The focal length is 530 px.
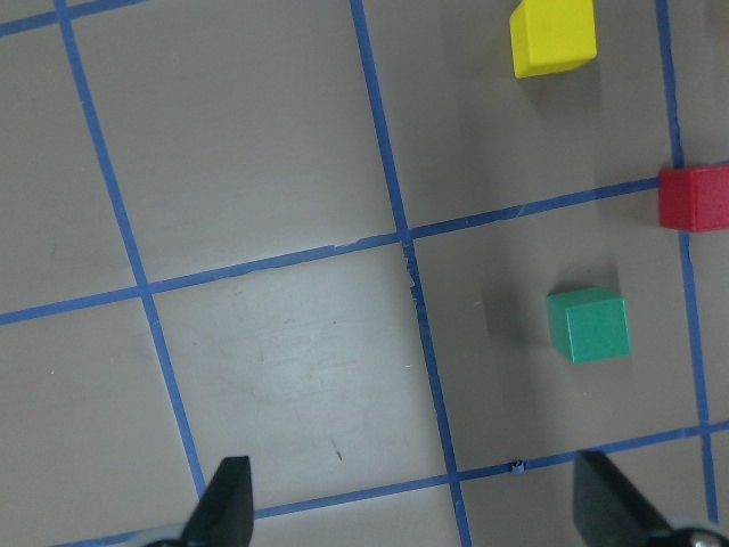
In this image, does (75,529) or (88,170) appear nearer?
(88,170)

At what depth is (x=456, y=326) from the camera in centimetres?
48.2

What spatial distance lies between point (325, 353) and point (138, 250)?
193 mm

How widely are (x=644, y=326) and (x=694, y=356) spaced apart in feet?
0.18

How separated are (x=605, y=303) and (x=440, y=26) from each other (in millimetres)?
266

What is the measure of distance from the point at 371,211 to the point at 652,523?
37.6cm

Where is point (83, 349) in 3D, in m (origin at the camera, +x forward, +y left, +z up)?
(0.491, 0.267, -0.072)

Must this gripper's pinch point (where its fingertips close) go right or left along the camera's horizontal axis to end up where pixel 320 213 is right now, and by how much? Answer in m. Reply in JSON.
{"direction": "left", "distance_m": 0.055}

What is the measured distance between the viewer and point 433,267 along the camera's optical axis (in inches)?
18.64

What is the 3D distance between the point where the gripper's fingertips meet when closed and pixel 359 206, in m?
0.33

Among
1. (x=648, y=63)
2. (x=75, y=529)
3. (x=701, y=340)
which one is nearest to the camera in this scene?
(x=648, y=63)

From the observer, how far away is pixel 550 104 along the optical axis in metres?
0.45

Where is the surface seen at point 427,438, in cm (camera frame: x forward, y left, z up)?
(50.1, -5.5, -15.8)

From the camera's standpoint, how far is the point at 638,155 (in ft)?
1.49

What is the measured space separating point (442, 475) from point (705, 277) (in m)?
0.30

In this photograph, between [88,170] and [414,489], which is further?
[414,489]

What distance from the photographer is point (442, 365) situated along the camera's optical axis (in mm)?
489

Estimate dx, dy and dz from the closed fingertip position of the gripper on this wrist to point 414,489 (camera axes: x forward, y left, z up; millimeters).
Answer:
(350, -31, -151)

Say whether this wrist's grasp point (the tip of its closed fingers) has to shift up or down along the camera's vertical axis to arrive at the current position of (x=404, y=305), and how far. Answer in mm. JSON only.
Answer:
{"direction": "up", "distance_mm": 28}

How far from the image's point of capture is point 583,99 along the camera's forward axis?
44.7 cm

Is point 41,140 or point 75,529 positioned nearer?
point 41,140

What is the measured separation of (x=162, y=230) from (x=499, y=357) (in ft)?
1.07

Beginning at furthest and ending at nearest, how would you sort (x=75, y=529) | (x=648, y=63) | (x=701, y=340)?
1. (x=75, y=529)
2. (x=701, y=340)
3. (x=648, y=63)

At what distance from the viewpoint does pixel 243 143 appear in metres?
0.46

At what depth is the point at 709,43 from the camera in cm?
43.8

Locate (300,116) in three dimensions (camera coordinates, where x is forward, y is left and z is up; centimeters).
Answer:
(45.3, 6.0, 13.4)

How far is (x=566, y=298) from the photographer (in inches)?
17.88
